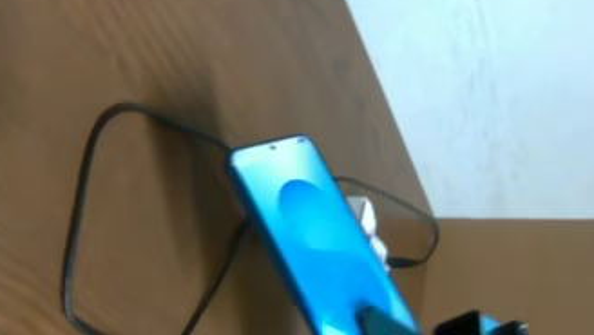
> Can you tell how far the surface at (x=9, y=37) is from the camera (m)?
0.303 m
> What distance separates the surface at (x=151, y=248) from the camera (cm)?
41.1 cm
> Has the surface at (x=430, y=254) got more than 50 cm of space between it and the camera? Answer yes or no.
yes
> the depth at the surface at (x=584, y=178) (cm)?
97.3 cm
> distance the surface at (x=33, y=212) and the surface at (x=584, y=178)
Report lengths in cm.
88.8 cm
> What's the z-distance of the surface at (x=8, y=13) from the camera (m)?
0.302 m
